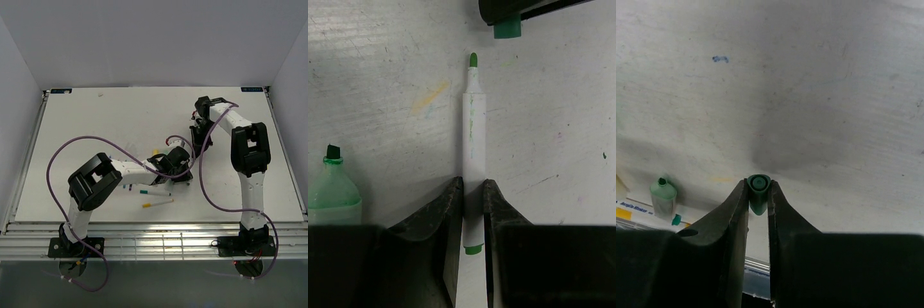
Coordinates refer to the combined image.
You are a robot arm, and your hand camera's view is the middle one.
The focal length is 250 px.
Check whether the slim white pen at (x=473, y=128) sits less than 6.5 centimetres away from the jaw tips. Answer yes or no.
Yes.
